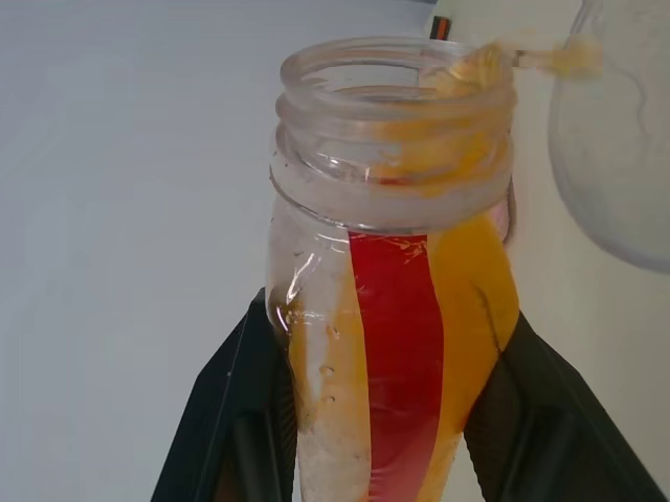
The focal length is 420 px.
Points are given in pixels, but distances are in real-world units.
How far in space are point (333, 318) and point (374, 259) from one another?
11 mm

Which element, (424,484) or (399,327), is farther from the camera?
(424,484)

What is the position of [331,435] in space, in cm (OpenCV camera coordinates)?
(-0.1, 3.2, 7.2)

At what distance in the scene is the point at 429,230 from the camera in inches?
2.55

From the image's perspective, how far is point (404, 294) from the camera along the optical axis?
0.201ft

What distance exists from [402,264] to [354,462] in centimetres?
3.9

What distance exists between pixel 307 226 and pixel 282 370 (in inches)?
0.96

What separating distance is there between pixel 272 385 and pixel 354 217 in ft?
0.093

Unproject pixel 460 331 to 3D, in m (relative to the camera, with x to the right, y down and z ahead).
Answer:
(0.018, 0.011, 0.061)

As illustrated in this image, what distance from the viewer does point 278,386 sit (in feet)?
0.212

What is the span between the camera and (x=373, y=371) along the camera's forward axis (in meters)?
0.062

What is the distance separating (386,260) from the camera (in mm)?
64

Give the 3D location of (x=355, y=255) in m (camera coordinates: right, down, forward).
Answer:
(0.003, 0.000, 0.066)

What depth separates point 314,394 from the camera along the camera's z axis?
6.8 centimetres

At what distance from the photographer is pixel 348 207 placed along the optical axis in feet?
0.214

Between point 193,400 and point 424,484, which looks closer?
point 193,400

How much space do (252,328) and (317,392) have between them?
0.015 meters

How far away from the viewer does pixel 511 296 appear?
0.069 metres

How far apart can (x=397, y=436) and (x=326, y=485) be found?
27mm

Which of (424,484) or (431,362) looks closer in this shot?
(431,362)

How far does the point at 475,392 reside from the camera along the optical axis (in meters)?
0.066
